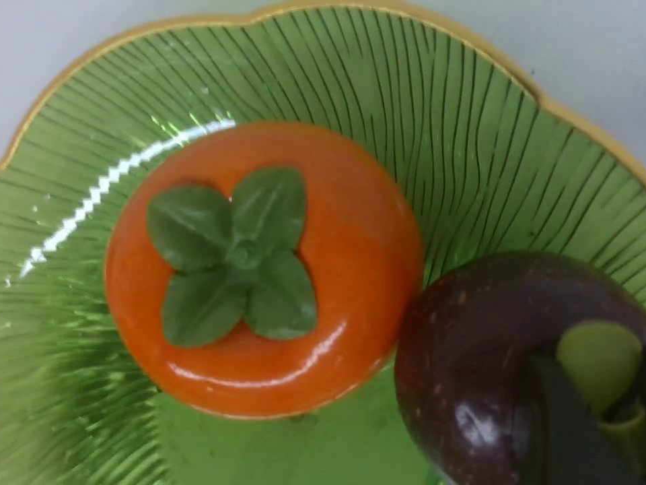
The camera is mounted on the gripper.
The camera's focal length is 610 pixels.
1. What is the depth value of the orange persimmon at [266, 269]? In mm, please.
Approximately 140 mm.
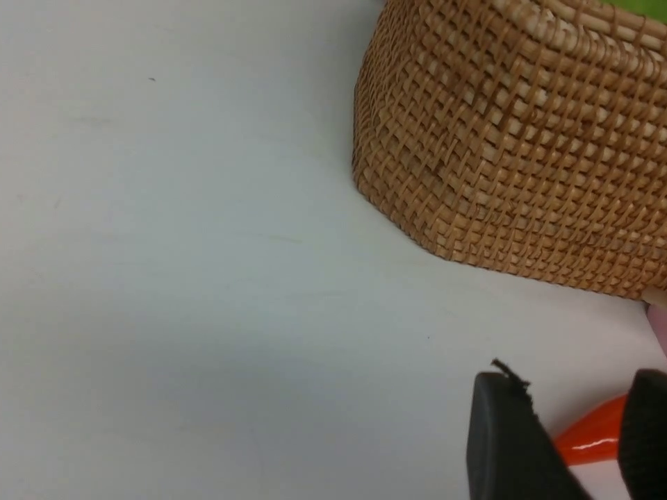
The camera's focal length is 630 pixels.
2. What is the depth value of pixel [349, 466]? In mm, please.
Approximately 220 mm.
